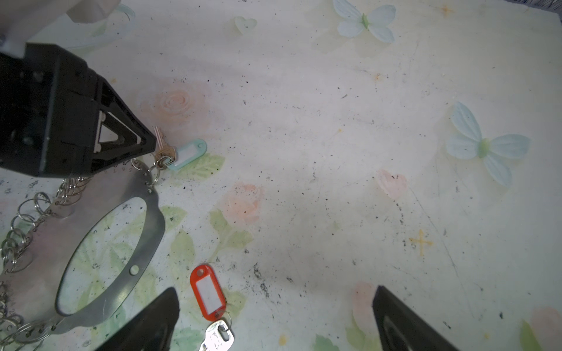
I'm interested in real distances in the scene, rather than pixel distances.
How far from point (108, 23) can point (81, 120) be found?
10.46 inches

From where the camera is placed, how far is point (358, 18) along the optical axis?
0.312 metres

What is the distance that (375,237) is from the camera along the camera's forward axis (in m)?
0.215

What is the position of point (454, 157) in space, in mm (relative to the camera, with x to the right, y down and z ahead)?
(227, -33, 249)

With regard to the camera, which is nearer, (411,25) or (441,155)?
(441,155)

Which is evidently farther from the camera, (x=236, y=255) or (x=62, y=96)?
(x=236, y=255)

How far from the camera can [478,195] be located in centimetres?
23.5

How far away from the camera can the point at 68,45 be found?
0.882 feet

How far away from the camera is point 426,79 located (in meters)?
0.284

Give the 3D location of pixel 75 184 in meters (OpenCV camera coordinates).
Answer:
(-0.218, -0.002, 0.214)

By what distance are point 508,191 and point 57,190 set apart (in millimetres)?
520

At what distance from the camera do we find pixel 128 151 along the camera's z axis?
0.179 m

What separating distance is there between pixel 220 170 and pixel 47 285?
19.0 cm

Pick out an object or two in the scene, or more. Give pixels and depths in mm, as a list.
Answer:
- mint tag (188,154): 231 mm
- red tag (208,292): 189 mm

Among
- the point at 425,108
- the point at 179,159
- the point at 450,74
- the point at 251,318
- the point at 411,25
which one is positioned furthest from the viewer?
the point at 411,25

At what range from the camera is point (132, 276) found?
7.54 inches

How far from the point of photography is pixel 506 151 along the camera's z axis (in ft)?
0.838

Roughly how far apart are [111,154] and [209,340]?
0.573 ft
